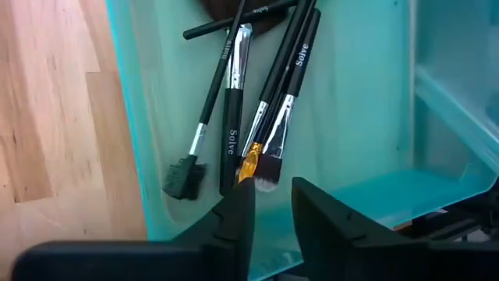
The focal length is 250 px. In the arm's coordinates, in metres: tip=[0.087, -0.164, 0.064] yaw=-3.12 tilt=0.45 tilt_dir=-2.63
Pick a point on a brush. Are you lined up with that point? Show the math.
Brush: at (185, 172)
Going straight down, the gripper lands at: (229, 159)
Gap right in the picture ≈ -0.028 m
Gap up in the picture ≈ -0.006 m
Picture right, in the arm's axes = (cos(yaw), sin(yaw)) = (cos(-3.12), sin(-3.12)) = (-1.000, -0.022)
Picture up, in the arm's axes = (-sin(yaw), cos(yaw)) = (0.022, -1.000)
Move = gap right * picture right + gap up * picture up = -0.028 * (-1.000, -0.022) + (-0.006) * (0.022, -1.000) = (0.028, 0.007) m
Target = tip + move = (0.087, -0.164) + (0.028, 0.007) = (0.115, -0.157) m
Length of the move = sqrt(0.028^2 + 0.007^2) = 0.029 m
Lined up (within 0.02 m)? 0.029 >= 0.02, so no
